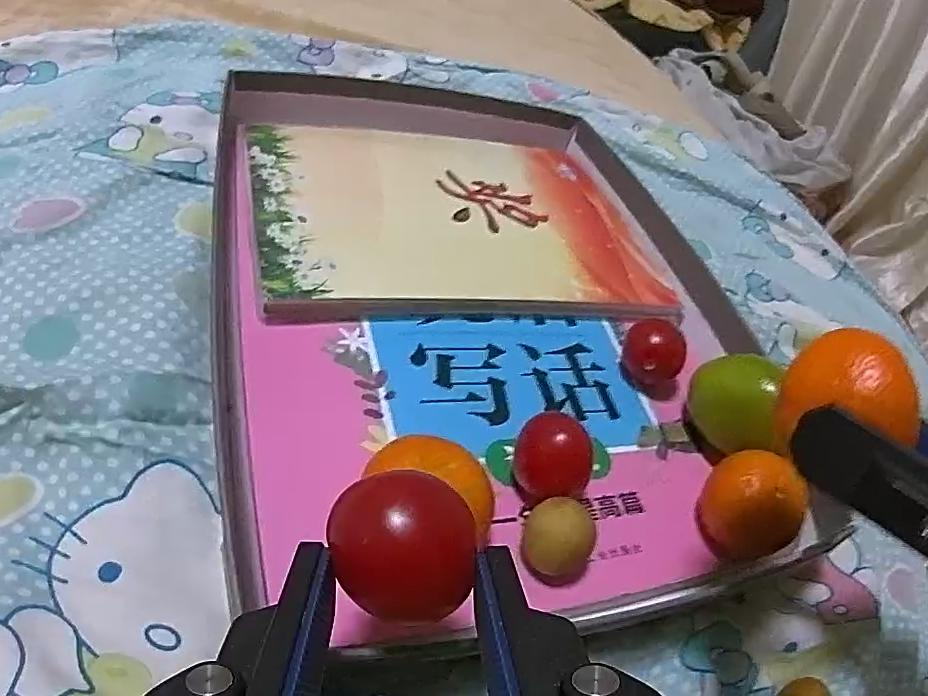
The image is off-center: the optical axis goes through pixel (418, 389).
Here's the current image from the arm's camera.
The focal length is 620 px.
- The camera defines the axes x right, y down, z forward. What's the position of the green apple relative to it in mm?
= [125, -1, 218]
